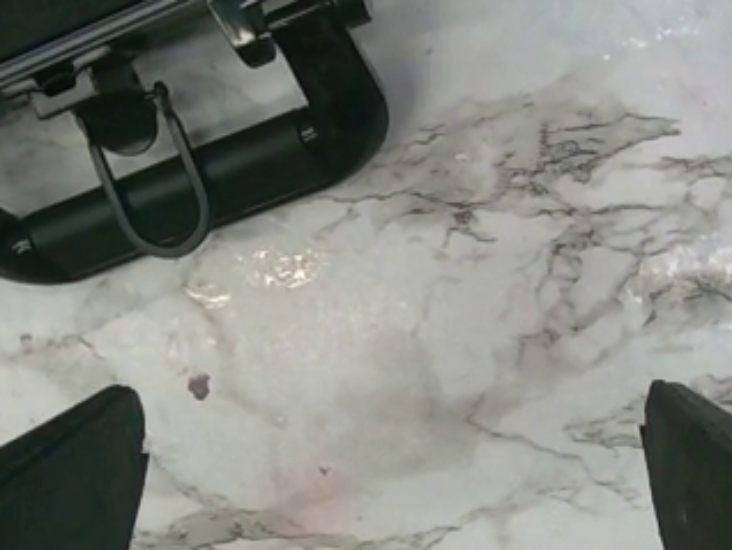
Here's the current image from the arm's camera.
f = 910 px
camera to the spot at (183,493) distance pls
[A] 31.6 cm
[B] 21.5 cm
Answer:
A
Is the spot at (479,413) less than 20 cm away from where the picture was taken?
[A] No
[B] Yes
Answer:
A
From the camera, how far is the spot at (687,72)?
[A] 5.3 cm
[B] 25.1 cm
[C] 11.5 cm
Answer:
B
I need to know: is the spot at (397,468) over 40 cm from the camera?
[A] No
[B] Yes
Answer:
A
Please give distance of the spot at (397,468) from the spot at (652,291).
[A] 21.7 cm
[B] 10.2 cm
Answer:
B
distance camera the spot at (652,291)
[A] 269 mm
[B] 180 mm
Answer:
A
